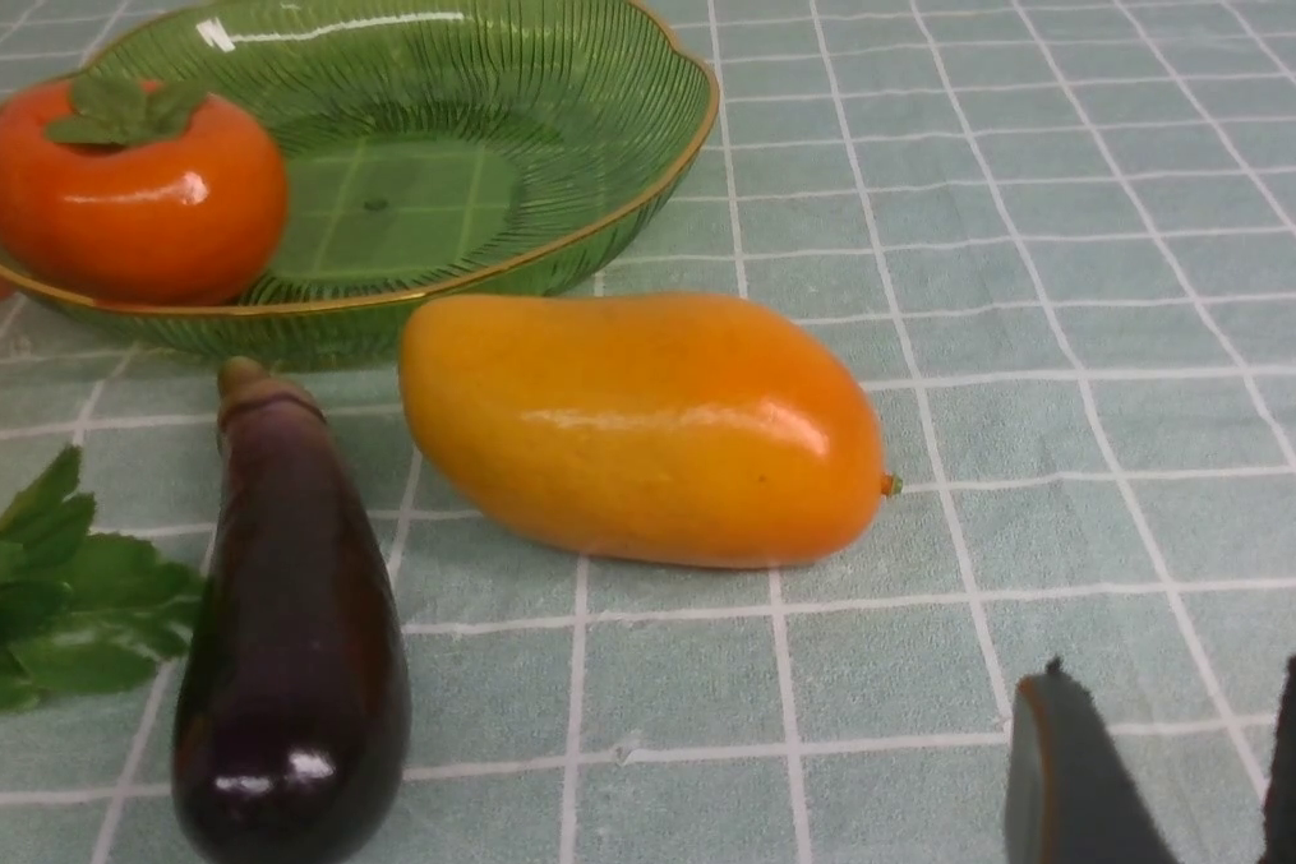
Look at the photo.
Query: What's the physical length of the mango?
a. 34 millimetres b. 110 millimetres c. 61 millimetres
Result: b. 110 millimetres
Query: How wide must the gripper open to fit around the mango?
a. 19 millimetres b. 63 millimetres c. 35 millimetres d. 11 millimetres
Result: b. 63 millimetres
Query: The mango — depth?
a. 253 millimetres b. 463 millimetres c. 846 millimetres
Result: a. 253 millimetres
